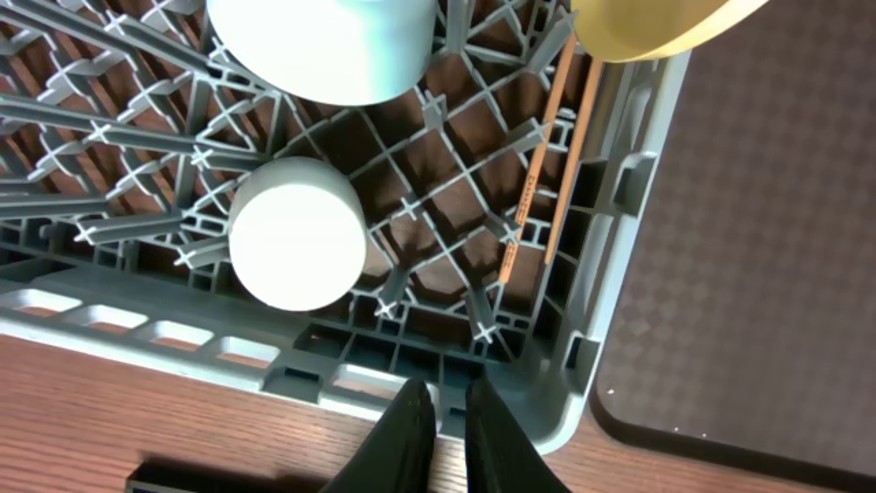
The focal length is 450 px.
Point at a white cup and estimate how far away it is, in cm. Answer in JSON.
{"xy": [296, 234], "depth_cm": 18.8}
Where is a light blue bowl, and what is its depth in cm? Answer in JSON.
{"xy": [329, 49], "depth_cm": 19.9}
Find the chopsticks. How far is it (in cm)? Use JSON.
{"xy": [576, 152], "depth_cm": 29.0}
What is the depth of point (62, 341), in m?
0.227
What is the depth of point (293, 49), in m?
0.199
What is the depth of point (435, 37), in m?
0.285
